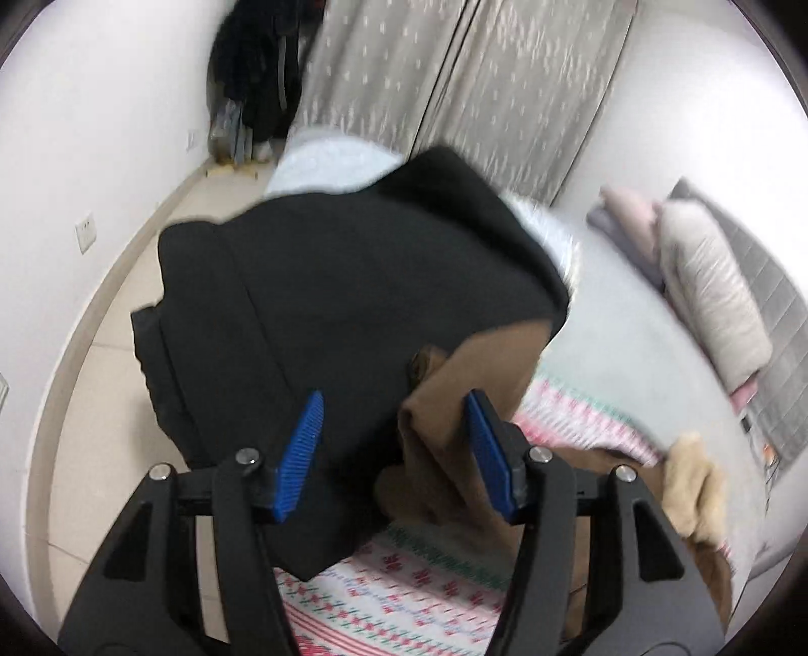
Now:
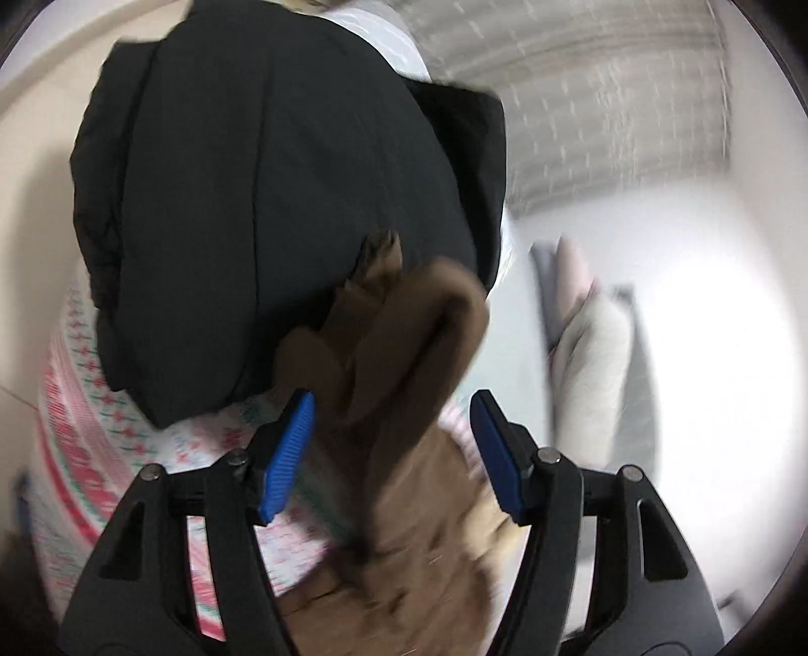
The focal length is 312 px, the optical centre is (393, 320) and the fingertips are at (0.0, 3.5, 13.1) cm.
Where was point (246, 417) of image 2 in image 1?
[398, 543]
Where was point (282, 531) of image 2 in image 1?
[443, 607]
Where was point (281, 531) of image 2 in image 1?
[442, 607]
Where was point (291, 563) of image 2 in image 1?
[464, 633]
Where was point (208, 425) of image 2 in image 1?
[365, 561]
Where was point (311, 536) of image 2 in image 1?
[476, 603]
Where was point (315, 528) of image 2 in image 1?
[478, 595]
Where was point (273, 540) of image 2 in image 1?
[440, 619]
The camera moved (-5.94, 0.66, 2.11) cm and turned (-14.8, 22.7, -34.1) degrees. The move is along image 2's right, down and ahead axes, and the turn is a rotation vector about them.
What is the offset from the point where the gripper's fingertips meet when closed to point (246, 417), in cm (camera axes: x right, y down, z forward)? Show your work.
Match in image 1: (398, 543)
Lens distortion: too large to triangulate
Estimated depth ≈ 17.3 cm
Right of the camera ≈ -9.2 cm
Down from the camera ≈ 6.1 cm
From the fingertips = (right, down, depth) - fingertips = (-9.2, 6.1, 17.3) - (0.0, 3.5, 13.1) = (-9.2, 2.6, 4.2) cm
Between the fingers? no
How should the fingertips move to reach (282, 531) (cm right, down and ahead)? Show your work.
Match in image 1: (443, 607)
Lens distortion: too large to triangulate
Estimated depth ≈ 17.1 cm
Right of the camera ≈ -7.8 cm
Down from the camera ≈ 14.8 cm
From the fingertips = (right, down, depth) - fingertips = (-7.8, 14.8, 17.1) - (0.0, 3.5, 13.1) = (-7.8, 11.3, 4.0) cm
Between the fingers? no
